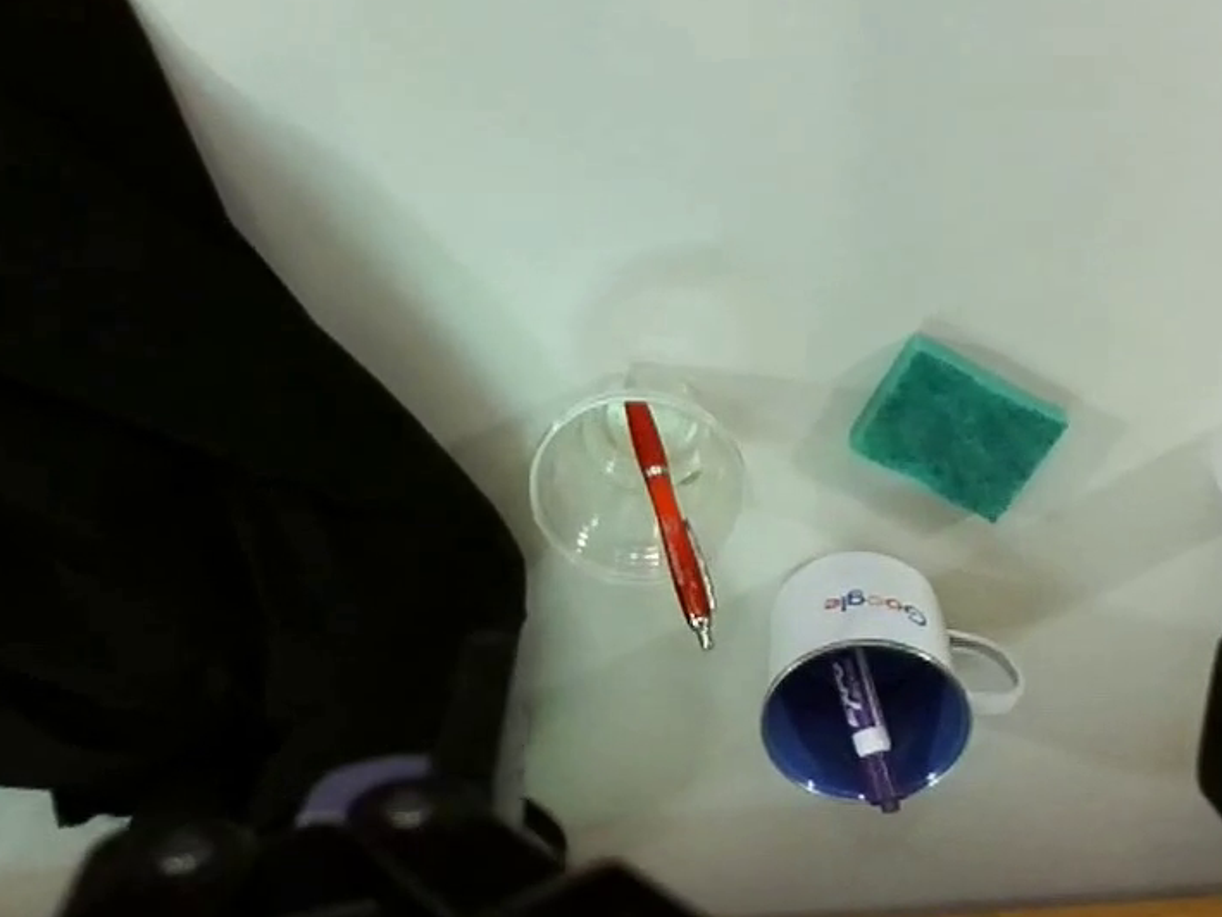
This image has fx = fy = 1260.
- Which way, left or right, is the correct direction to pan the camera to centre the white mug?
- Right.
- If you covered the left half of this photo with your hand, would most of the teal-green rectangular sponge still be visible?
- Yes.
